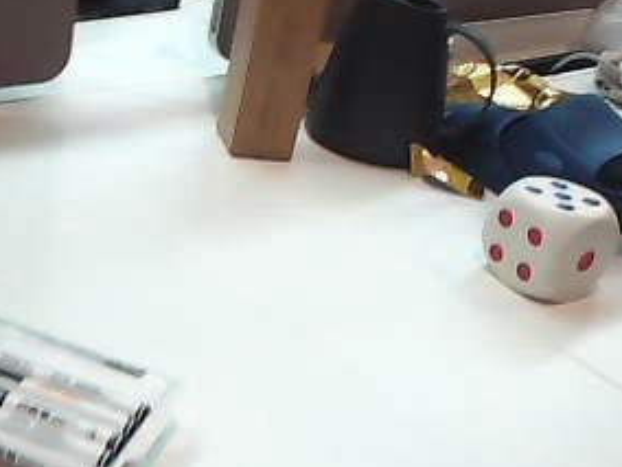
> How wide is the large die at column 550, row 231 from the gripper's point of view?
About 105 mm
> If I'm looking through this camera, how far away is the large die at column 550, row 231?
About 806 mm
